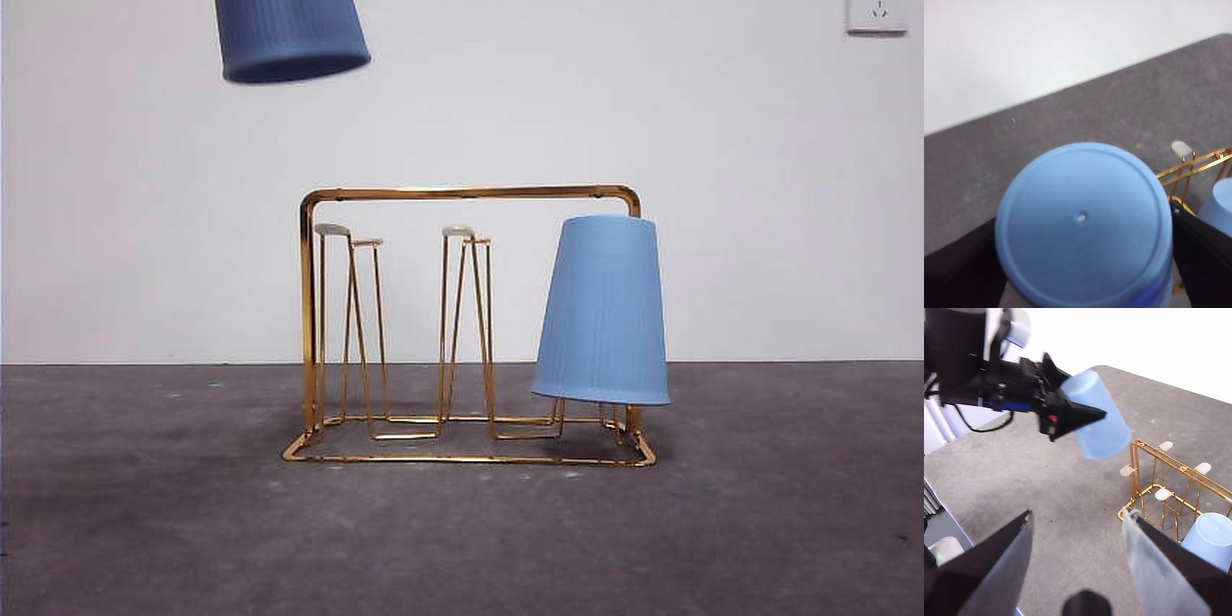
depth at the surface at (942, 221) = 19.7 in.
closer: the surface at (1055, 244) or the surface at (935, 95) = The surface at (1055, 244).
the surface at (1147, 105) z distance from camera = 26.7 in.
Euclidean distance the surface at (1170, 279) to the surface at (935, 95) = 24.6 in.
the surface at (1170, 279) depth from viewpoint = 3.8 in.
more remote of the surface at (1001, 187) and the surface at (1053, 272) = The surface at (1001, 187).
